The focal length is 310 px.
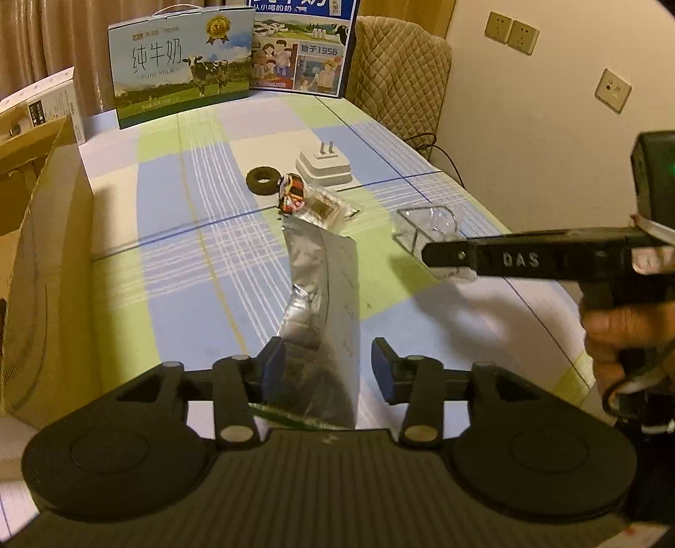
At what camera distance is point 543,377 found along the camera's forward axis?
25.9 cm

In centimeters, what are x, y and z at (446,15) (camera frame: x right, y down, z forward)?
(37.7, -80.8, 71.3)

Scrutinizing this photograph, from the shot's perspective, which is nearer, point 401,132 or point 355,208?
point 355,208

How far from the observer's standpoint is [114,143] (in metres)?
0.421

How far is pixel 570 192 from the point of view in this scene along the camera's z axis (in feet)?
2.151

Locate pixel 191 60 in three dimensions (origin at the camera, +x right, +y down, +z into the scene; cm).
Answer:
(-25.1, -37.9, 44.2)

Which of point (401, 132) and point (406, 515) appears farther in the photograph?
point (401, 132)

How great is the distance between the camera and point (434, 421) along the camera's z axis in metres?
0.064

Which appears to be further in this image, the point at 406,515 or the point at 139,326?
the point at 139,326

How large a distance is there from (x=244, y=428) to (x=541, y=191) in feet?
3.158

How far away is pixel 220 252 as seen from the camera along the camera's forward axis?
0.311m

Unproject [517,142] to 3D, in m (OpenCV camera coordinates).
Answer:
(0.552, -0.368, 0.752)

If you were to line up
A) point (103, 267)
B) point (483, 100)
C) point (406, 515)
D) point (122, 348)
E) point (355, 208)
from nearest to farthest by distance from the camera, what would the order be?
point (406, 515), point (122, 348), point (103, 267), point (355, 208), point (483, 100)

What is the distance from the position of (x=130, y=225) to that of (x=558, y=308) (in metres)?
0.537

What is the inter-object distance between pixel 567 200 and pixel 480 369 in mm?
874

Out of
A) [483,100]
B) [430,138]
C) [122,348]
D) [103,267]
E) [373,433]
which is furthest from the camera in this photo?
[430,138]

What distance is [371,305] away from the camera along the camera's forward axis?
0.295 metres

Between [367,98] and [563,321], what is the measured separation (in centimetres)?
71.3

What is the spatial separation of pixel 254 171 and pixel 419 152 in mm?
799

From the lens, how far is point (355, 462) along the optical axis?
0.052m

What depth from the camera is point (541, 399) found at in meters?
0.063

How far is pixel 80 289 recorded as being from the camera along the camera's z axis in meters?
0.218

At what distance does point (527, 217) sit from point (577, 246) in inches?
34.15
